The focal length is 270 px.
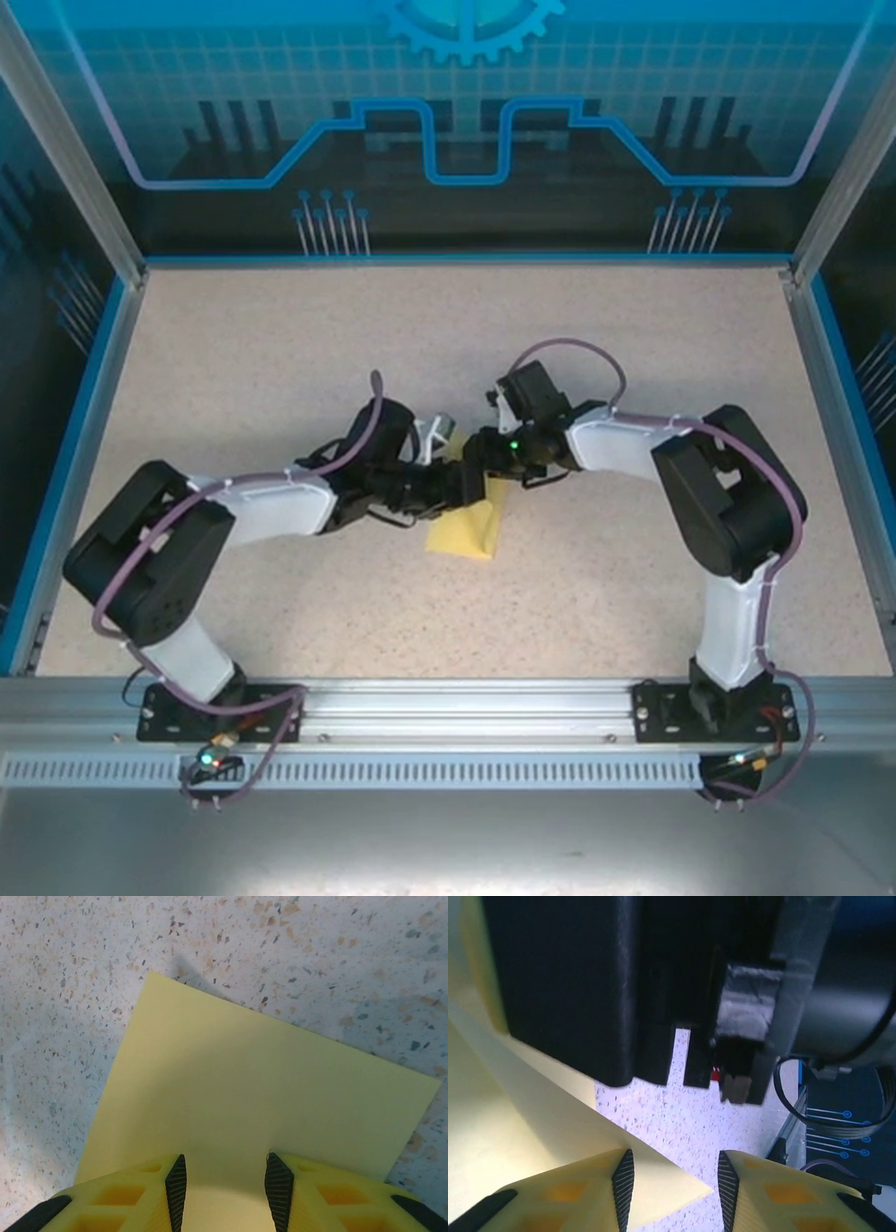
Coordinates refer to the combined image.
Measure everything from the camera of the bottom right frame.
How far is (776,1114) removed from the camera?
459 mm

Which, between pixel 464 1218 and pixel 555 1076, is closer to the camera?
pixel 464 1218

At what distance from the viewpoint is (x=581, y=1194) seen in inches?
2.49

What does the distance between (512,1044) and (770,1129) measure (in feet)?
1.363

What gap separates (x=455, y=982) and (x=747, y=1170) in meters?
0.119

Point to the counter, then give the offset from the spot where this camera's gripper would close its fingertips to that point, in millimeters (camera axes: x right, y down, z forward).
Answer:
(679, 1113), offset (5, 7, 132)

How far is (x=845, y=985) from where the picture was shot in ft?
0.226

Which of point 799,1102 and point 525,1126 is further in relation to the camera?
point 799,1102

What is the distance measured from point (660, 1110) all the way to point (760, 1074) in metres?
0.143

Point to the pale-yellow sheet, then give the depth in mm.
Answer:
(532,1127), 126 mm

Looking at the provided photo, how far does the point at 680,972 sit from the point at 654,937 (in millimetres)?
10

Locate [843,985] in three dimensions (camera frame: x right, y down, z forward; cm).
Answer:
(4.4, -2.0, 6.9)

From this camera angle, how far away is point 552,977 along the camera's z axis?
6.5cm

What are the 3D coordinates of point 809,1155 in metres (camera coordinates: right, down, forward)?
(0.340, 0.227, 0.667)

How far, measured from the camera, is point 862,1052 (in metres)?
0.078

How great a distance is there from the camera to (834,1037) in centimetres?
7.6

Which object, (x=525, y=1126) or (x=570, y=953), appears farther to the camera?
(x=525, y=1126)

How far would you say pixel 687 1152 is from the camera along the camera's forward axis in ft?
0.785

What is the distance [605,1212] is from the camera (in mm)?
64
